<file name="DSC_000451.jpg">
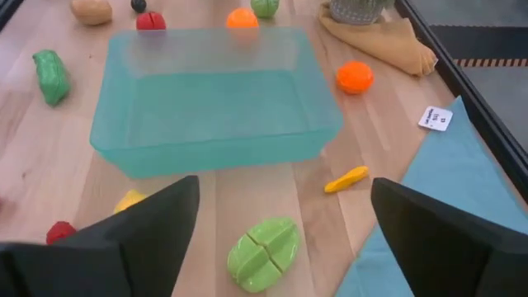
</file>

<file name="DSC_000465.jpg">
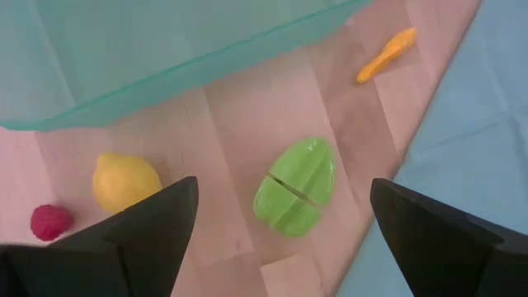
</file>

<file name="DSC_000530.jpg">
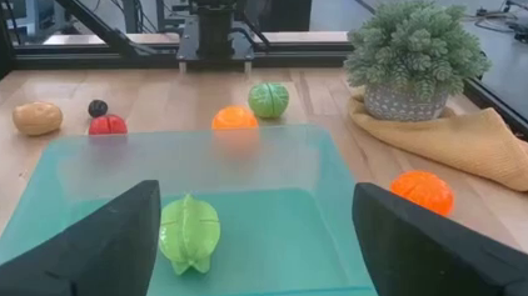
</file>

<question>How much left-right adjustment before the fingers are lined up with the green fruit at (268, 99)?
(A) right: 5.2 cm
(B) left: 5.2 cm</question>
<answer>(A) right: 5.2 cm</answer>
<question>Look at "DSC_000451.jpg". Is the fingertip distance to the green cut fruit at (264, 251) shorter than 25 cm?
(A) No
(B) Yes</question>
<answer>(B) Yes</answer>
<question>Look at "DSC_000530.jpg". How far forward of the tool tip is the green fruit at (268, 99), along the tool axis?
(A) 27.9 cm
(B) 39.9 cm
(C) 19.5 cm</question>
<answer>(B) 39.9 cm</answer>
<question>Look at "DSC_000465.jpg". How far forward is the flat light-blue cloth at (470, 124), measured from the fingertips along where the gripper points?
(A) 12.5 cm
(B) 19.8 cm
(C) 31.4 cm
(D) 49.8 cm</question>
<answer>(A) 12.5 cm</answer>
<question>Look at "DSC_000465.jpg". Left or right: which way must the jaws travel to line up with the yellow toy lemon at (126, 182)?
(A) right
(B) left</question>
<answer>(B) left</answer>
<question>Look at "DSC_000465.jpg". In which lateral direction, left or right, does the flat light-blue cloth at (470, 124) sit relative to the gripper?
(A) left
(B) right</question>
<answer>(B) right</answer>
